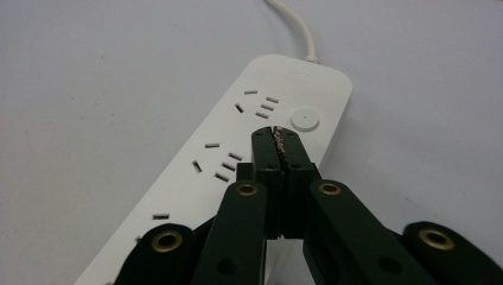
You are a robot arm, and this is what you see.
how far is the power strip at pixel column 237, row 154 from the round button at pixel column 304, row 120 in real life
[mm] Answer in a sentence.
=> The real-world distance between the round button at pixel column 304, row 120 and the power strip at pixel column 237, row 154 is approximately 40 mm.
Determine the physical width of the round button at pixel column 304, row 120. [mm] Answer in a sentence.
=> The width of the round button at pixel column 304, row 120 is 14 mm.
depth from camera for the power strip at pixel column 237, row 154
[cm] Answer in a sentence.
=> The depth of the power strip at pixel column 237, row 154 is 12.9 cm.
